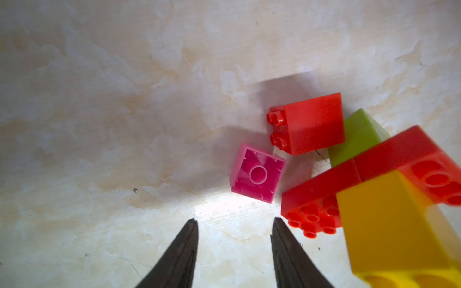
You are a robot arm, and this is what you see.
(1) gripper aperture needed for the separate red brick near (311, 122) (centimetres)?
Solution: About 3.2cm.
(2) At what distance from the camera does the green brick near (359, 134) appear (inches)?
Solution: Around 4.3in.
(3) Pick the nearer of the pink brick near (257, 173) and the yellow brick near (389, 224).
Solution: The yellow brick is nearer.
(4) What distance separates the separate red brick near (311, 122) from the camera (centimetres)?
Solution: I'd say 10.6cm.
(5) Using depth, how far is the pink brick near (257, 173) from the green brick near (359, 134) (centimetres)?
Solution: ~7.3cm
